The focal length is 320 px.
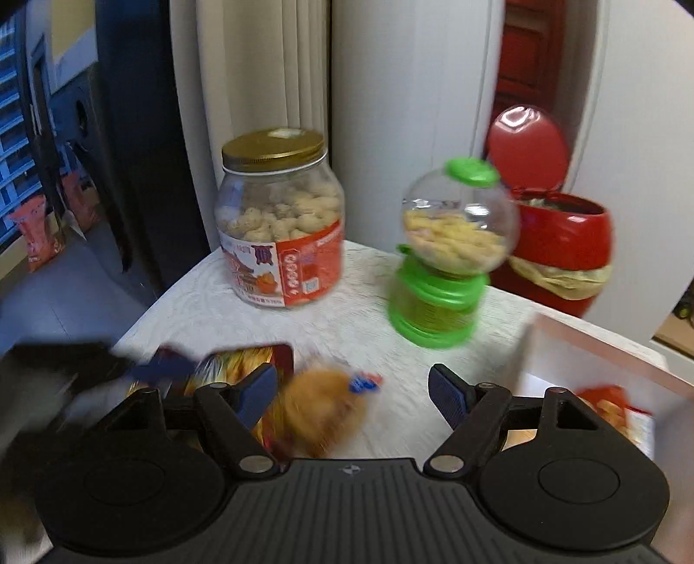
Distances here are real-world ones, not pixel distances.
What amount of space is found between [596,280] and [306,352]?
17.99 inches

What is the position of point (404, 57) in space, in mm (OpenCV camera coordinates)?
(96, -394, 437)

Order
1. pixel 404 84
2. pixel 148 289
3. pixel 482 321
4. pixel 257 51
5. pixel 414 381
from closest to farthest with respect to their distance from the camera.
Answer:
pixel 414 381 < pixel 482 321 < pixel 257 51 < pixel 404 84 < pixel 148 289

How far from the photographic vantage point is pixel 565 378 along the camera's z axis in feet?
0.703

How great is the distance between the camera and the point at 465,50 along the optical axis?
0.413m

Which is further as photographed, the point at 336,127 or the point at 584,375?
the point at 336,127

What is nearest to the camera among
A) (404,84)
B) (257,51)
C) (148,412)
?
(148,412)

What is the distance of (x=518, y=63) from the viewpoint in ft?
2.160

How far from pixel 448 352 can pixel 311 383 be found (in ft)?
0.384

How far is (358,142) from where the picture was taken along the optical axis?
1.926 feet

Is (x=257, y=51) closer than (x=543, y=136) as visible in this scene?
Yes

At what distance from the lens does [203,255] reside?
2.111ft

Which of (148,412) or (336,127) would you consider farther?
(336,127)

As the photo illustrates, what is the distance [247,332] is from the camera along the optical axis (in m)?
0.271

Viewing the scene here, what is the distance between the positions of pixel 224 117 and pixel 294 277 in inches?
12.14

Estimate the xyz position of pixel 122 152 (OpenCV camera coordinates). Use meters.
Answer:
(-0.538, -0.332, 0.583)

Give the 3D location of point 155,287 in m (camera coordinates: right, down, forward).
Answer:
(-0.587, -0.011, 0.863)

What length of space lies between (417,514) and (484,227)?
0.192 m

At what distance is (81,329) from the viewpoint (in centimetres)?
97.6

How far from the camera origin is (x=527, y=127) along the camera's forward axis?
20.87 inches

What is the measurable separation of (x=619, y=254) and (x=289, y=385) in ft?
2.586

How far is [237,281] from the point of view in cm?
28.1

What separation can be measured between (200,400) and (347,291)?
0.780 feet
